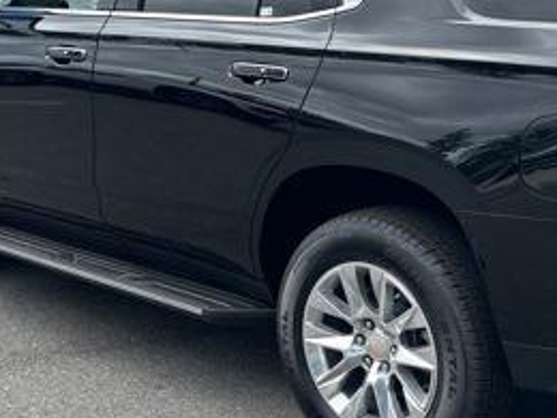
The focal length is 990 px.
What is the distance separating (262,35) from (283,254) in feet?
2.52

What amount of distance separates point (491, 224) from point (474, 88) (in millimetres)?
381

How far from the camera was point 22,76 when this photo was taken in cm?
428

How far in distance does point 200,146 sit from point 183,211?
0.91 feet

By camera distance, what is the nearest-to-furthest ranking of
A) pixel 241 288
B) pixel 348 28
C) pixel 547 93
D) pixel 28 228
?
pixel 547 93, pixel 348 28, pixel 241 288, pixel 28 228

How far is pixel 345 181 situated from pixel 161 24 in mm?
984

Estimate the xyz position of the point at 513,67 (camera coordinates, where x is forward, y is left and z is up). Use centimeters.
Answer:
(264, -64, 39)

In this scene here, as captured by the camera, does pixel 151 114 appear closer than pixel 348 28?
No

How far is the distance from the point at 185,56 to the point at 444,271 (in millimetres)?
1279

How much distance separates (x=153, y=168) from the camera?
12.2ft

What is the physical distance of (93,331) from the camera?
4.52m

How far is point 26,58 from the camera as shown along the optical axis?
4262 mm

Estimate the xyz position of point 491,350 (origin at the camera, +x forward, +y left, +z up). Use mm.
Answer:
(2830, -617, -411)

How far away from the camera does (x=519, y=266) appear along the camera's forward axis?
2.67 meters

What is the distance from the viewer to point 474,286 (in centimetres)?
283

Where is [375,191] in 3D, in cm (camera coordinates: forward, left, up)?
(314, -31, 5)

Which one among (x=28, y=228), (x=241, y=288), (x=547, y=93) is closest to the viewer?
(x=547, y=93)

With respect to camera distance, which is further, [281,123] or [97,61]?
[97,61]

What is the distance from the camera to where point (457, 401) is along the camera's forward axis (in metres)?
2.88

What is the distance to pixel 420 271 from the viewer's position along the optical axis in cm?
287

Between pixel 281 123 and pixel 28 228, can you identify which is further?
pixel 28 228

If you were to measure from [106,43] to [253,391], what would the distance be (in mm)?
1437

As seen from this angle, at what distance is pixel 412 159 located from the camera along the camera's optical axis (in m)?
2.85
